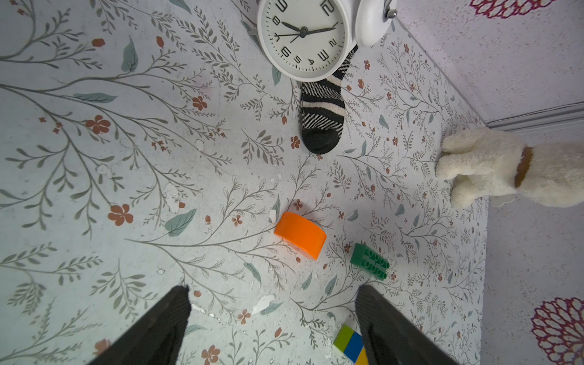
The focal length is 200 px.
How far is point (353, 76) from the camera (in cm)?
33.6
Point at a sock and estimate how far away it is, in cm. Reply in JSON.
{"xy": [321, 99], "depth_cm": 29.2}
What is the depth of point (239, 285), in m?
0.233
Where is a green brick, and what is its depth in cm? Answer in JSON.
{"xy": [343, 337], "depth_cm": 29.0}
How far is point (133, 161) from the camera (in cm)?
18.9
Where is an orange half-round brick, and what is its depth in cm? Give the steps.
Location: (297, 230)
Opposite edges: (281, 219), (321, 248)
Size in pixels = √((321 - 281)² + (248 - 219)²) = 49 px
Physical size ≈ 5.8 cm
Depth = focal length × physical size / size in pixels = 200 × 5.8 / 49 = 23.7 cm
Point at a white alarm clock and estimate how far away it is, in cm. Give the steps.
Location: (309, 32)
Opposite edges: (260, 40), (378, 40)
Size in pixels = 378 - 260 = 118 px
Physical size ≈ 12.3 cm
Depth = focal length × physical size / size in pixels = 200 × 12.3 / 118 = 20.8 cm
